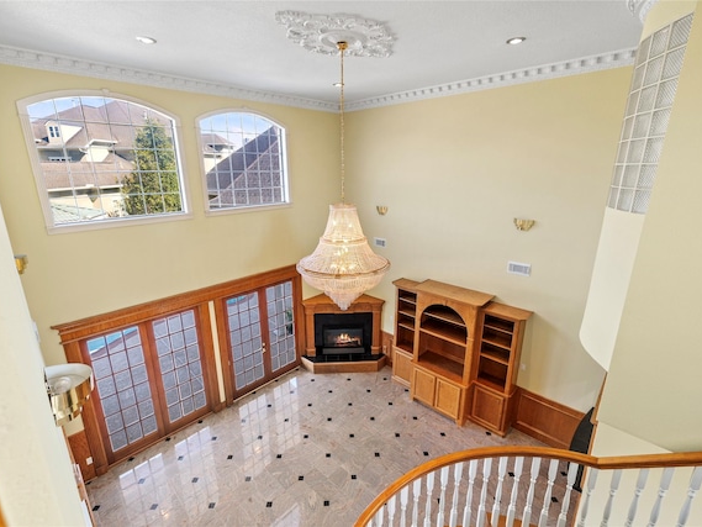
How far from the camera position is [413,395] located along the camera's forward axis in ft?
20.5

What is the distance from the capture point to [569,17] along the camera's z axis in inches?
118

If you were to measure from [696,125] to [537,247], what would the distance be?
2976 millimetres

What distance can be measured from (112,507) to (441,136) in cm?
689

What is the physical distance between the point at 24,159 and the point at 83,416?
3.26m

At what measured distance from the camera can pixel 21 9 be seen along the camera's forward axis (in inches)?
104

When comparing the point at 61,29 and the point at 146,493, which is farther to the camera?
the point at 146,493

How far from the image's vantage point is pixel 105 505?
14.4 ft

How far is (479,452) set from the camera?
2.46 meters

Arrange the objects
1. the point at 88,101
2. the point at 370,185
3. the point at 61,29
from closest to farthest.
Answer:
the point at 61,29 → the point at 88,101 → the point at 370,185

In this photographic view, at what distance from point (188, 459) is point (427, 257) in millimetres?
4938

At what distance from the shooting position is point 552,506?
4400 millimetres

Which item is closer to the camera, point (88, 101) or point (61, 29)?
point (61, 29)

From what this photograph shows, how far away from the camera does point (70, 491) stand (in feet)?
4.42

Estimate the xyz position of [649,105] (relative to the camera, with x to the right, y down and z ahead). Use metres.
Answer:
(2.08, -1.10, 2.48)

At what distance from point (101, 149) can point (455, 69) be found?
463 cm

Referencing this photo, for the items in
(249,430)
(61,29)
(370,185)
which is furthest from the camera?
(370,185)

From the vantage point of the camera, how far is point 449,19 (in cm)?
296

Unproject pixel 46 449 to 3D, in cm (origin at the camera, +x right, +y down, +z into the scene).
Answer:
(-65, 40, 73)

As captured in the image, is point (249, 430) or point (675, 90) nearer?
point (675, 90)

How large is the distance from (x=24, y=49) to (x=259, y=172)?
10.5ft

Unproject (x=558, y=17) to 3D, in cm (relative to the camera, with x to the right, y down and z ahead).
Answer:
(175, -208, 300)

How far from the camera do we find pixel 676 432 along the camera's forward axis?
7.65ft
